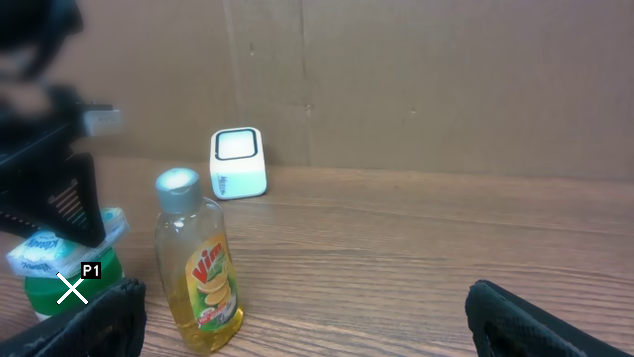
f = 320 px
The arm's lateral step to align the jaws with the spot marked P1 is 19.4 cm to the left.
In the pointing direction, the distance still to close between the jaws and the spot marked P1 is 12.1 cm.
